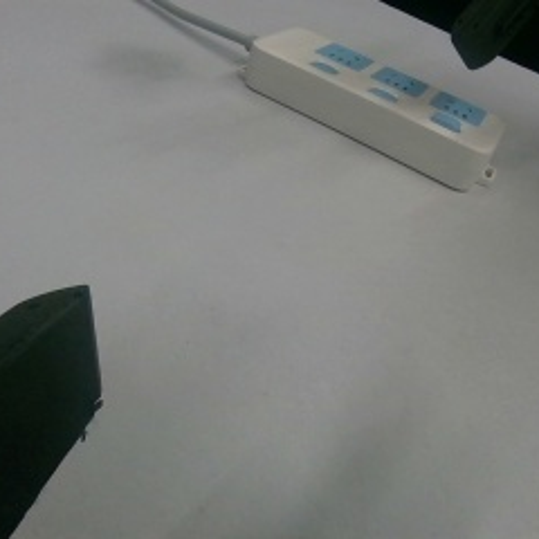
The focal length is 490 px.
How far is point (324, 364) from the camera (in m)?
0.180
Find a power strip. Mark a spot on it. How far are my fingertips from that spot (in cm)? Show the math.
Where the fingertips would meet: pixel (331, 302), depth ≈ 11.4 cm
Power strip: pixel (403, 117), depth ≈ 28.7 cm
Ahead = object depth − fingertip depth = 28.7 − 11.4 = 17.3 cm
Right of the fingertips ≈ 5.7 cm
Down from the fingertips ≈ -9.7 cm
Total distance = √(ahead² + right² + down²) = √(17.3² + 5.7² + (-9.7)²) = 20.6 cm
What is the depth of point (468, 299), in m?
0.225
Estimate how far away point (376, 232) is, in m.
0.245
